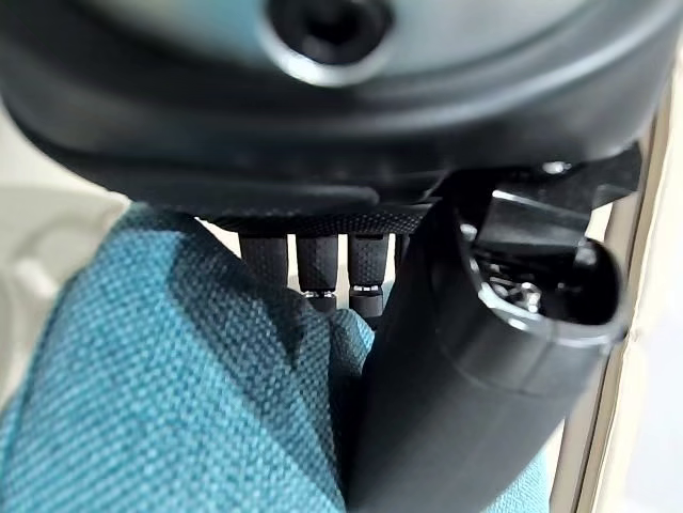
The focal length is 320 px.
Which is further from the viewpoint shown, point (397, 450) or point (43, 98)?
point (397, 450)

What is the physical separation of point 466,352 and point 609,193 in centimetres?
4.0

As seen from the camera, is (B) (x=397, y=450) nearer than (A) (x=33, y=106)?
No

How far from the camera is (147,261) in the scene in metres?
0.068

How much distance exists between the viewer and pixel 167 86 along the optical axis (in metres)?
0.044

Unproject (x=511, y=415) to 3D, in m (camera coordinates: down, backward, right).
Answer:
(0.027, -0.059, 0.028)

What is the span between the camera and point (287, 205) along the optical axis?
6.8 centimetres

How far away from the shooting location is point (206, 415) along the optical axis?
6.2 cm

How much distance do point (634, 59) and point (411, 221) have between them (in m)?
0.048

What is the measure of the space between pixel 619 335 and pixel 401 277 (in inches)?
1.52

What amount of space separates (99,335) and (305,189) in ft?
0.154

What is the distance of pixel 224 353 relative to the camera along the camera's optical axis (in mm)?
69

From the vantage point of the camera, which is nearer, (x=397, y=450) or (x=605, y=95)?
(x=605, y=95)

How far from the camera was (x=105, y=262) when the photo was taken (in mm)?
67

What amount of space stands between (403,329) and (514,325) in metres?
0.022

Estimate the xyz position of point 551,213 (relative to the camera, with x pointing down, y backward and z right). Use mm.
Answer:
(-10, -57, 34)

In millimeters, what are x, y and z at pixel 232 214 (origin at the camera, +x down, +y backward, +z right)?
(-12, -73, -28)

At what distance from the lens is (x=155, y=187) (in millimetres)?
60

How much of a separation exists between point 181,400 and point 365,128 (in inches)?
2.28

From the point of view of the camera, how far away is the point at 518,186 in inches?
2.24

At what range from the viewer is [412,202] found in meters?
0.070
